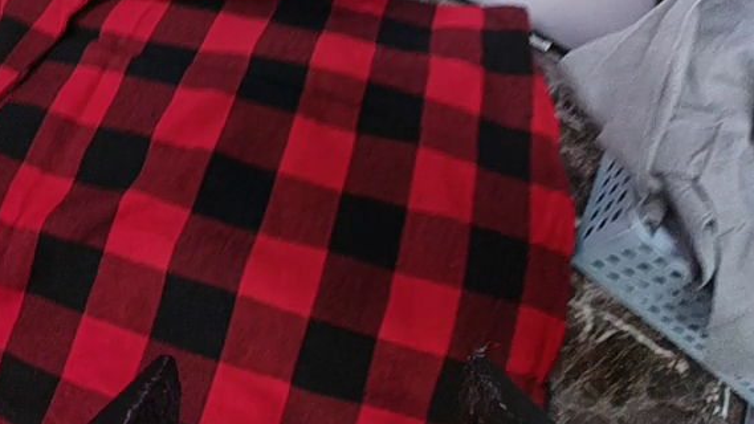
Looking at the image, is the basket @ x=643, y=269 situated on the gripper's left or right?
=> From what I can see, right.
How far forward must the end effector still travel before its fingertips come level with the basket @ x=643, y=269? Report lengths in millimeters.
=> Approx. 102 millimeters.
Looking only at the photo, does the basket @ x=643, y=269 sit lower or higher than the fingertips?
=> In the photo, the basket @ x=643, y=269 appears higher than the fingertips.
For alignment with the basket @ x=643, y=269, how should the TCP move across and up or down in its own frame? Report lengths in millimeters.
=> Shift 191 millimeters right and 69 millimeters down.
